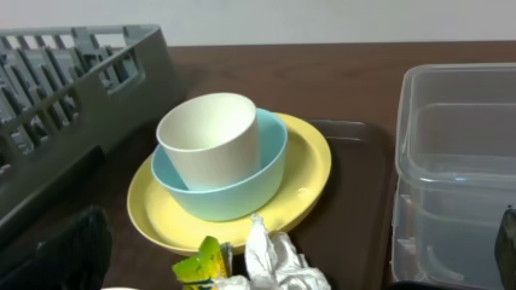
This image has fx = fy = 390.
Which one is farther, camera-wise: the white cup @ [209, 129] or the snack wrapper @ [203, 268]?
white cup

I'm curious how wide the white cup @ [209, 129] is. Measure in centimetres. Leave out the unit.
6.7

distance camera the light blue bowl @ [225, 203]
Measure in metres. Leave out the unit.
0.305

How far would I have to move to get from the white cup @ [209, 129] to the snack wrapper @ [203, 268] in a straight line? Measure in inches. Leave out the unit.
4.3

